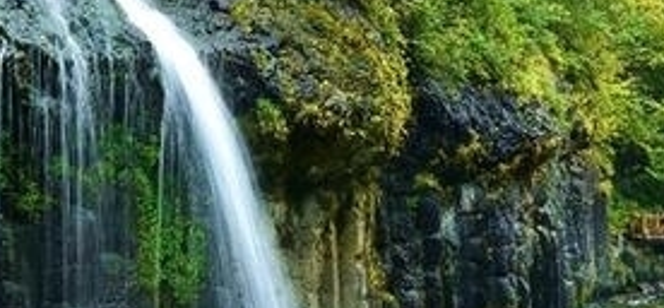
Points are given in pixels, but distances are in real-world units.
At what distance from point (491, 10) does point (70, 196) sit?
1109cm

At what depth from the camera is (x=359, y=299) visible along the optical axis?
18.6 meters

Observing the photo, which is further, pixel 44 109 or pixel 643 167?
pixel 643 167

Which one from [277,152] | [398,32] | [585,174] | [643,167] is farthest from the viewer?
[643,167]

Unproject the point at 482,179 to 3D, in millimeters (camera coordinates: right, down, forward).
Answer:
(2531, 423, 21229)

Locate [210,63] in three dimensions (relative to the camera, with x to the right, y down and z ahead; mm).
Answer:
(-1530, -1138, 15846)

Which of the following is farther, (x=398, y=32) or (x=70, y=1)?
(x=398, y=32)

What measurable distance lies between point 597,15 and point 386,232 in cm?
1295

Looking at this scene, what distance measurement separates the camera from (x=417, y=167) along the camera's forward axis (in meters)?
20.2

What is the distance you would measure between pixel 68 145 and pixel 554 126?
11705 mm

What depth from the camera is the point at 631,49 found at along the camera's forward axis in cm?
3685

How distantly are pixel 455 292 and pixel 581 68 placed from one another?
9797 millimetres

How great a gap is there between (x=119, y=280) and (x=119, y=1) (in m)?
3.55

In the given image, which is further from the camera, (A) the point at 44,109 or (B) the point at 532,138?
(B) the point at 532,138

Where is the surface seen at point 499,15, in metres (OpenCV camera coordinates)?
(3.07, -2.54, 23.07)

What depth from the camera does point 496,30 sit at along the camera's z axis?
2293 cm

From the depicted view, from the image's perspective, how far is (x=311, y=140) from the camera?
1678 cm

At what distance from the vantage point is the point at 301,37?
17.1 meters

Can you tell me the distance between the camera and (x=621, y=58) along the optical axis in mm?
36545

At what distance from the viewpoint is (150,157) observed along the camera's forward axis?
15011 mm

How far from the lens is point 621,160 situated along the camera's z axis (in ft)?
121

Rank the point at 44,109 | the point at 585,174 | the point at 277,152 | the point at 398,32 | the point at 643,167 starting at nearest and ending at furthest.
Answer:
the point at 44,109
the point at 277,152
the point at 398,32
the point at 585,174
the point at 643,167

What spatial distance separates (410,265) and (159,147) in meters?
6.25
